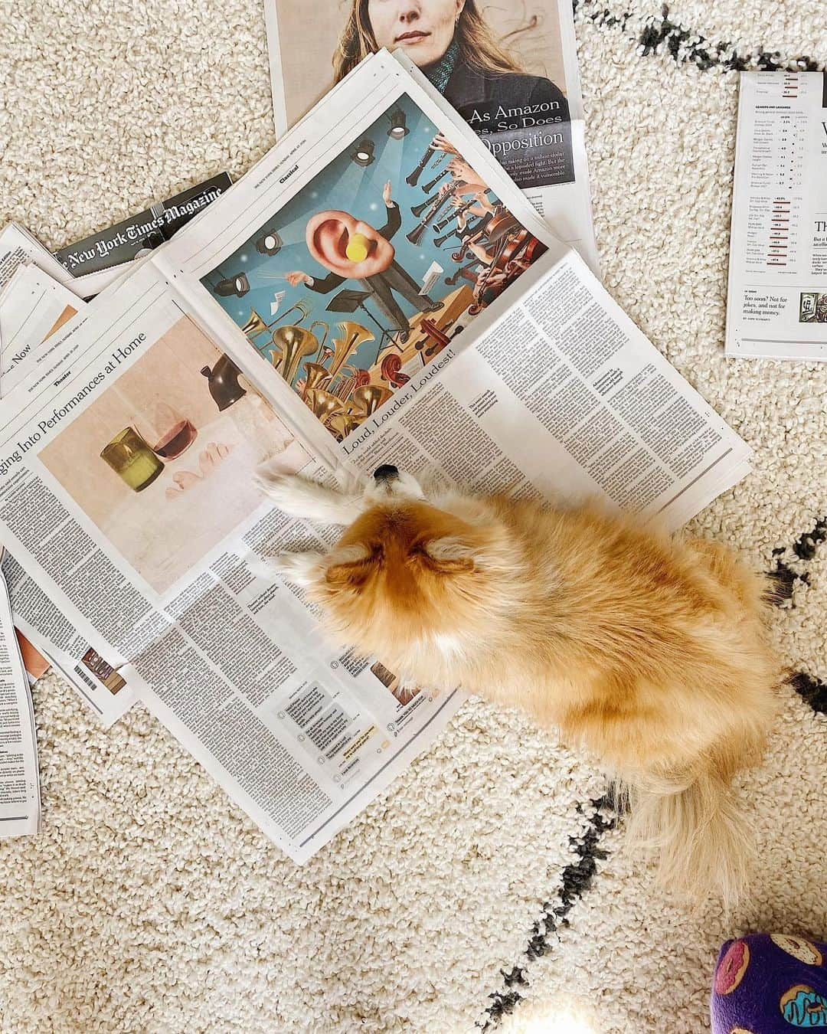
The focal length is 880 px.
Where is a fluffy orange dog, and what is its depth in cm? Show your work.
Location: (564, 640)
Edge pixels: (266, 479), (759, 756)
Size in pixels = √((759 − 266)² + (756 − 479)²) = 565 px
Actual size ≈ 52.0 cm
Distance from the camera = focal length × actual size / size in pixels = 880 × 52.0 / 565 = 81.0 cm
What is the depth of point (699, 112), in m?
0.93
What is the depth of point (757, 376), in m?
0.93
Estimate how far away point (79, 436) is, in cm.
94.0
